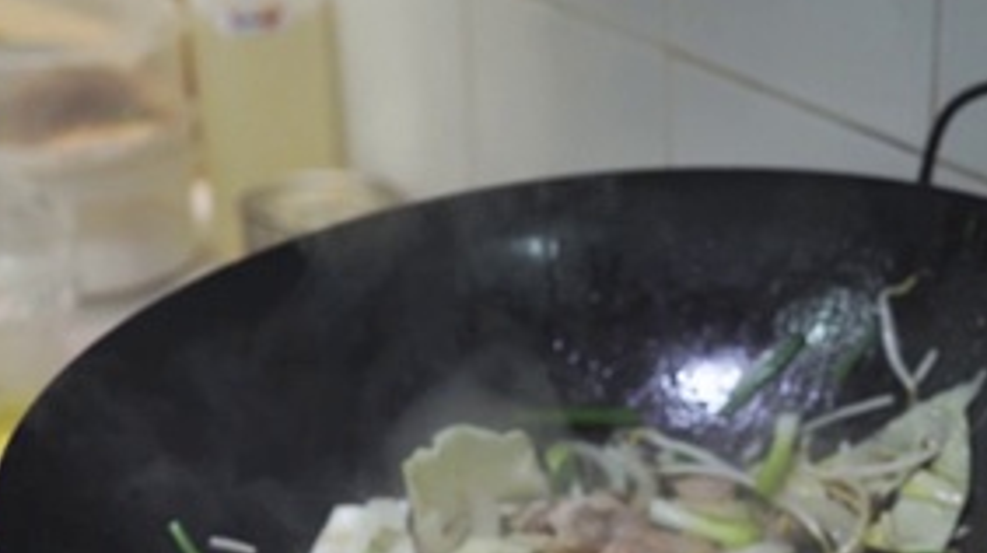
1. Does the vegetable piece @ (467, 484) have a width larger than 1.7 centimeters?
yes
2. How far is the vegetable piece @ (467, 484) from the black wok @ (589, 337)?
Just about 7.8 centimeters.
